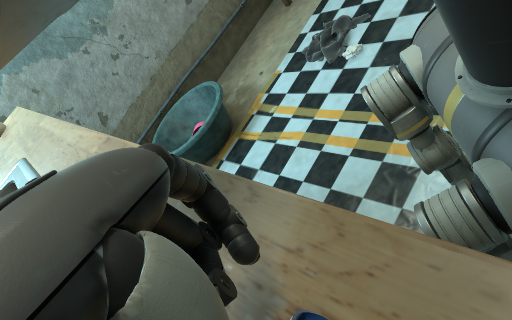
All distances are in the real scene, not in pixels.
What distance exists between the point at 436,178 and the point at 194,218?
1119mm

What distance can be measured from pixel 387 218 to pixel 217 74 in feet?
5.932

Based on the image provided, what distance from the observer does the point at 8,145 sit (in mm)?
943

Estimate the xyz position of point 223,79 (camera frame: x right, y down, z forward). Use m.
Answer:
(-0.222, -0.550, 2.661)

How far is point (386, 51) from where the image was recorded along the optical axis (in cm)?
169.4

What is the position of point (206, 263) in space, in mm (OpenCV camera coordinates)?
(-17, 36, 137)

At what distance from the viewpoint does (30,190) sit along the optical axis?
78 millimetres

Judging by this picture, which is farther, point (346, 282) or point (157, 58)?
point (157, 58)

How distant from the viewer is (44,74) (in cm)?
209.3

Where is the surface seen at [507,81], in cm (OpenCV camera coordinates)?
(32.6, -10.2, 50.5)

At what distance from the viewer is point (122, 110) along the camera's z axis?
2361mm

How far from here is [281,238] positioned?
0.605ft

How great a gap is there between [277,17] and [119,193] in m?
2.766

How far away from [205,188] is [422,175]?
1.209 meters

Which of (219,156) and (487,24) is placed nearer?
(487,24)

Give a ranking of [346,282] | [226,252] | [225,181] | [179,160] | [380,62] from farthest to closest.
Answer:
[380,62]
[225,181]
[226,252]
[346,282]
[179,160]

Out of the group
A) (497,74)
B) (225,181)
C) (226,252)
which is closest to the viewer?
(226,252)

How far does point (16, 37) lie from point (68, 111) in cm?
222.9

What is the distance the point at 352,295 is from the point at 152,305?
9.4cm

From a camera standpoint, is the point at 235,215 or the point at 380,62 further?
the point at 380,62

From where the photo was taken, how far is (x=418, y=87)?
2.475 ft

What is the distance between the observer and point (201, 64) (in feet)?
8.613

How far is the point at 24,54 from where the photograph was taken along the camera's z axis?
2027 mm
